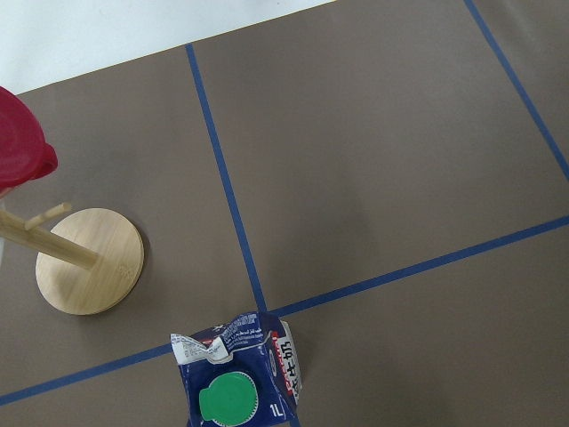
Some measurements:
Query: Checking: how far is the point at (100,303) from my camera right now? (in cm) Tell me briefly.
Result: Estimated at 47.2 cm.
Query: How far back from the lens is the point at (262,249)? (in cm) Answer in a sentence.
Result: I'd say 49.3 cm.
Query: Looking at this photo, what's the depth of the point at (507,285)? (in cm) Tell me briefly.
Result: Roughly 46.5 cm from the viewpoint.
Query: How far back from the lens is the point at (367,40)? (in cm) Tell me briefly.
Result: 57.4 cm, roughly.
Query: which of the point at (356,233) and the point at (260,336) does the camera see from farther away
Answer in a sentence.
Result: The point at (356,233), it's more distant.
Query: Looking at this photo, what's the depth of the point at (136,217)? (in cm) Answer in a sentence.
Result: The point at (136,217) sits about 51.4 cm away.
